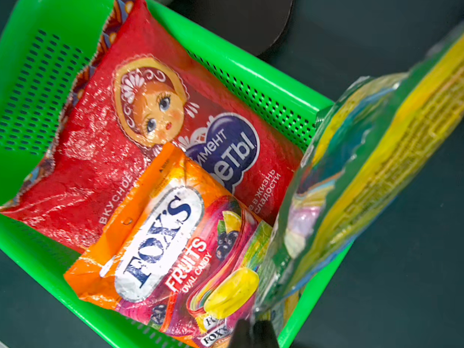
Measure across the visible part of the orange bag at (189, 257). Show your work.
True span ≈ 12.8 cm
Edge pixels: (140, 321), (235, 198)
Apparent span = √((235 − 140)² + (321 − 198)²) = 155 px
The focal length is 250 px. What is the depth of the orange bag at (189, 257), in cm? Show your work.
Distance from the camera = focal length × true span / apparent span = 250 × 12.8 / 155 = 20.6 cm
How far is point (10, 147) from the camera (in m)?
0.283
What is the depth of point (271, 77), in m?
0.202
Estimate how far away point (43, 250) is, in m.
0.261
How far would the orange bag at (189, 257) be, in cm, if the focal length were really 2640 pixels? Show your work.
Distance from the camera = focal length × true span / apparent span = 2640 × 12.8 / 155 = 218.0 cm
